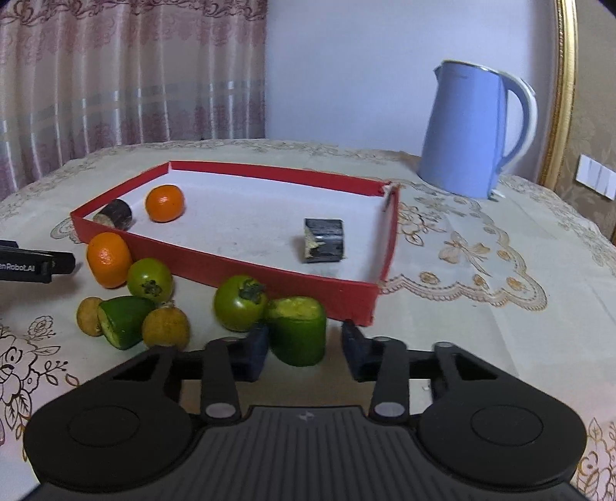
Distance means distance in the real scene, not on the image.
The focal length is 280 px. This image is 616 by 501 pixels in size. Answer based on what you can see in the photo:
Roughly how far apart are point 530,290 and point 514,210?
24.1 centimetres

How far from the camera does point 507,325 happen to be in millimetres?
177

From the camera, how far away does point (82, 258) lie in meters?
0.221

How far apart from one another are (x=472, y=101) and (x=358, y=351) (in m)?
0.445

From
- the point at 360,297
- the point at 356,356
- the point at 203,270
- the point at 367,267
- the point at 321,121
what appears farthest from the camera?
the point at 321,121

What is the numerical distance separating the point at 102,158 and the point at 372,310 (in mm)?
706

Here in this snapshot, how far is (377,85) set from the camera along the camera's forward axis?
95.0cm

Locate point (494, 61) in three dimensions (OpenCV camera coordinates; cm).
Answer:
(64.4, -66.1, 64.7)

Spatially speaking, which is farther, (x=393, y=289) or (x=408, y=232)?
(x=408, y=232)

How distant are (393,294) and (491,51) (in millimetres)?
1010

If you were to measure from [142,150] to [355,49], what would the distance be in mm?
879

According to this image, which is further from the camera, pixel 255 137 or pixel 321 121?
pixel 255 137

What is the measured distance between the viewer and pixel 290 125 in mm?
1233

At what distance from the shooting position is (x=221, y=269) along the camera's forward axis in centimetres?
18.6

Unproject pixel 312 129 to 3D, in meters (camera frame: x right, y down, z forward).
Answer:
(0.035, -0.559, 1.189)

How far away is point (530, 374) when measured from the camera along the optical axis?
137 mm

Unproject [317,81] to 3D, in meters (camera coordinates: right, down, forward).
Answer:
(0.051, -0.740, 1.064)

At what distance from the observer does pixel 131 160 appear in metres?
0.518

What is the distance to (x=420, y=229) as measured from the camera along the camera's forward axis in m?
0.297

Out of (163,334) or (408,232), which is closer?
(163,334)

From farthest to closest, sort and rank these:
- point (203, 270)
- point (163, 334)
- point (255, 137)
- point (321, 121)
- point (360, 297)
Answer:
point (255, 137), point (321, 121), point (203, 270), point (360, 297), point (163, 334)

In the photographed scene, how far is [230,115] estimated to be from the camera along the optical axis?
117.6cm

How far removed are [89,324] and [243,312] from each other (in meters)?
0.105
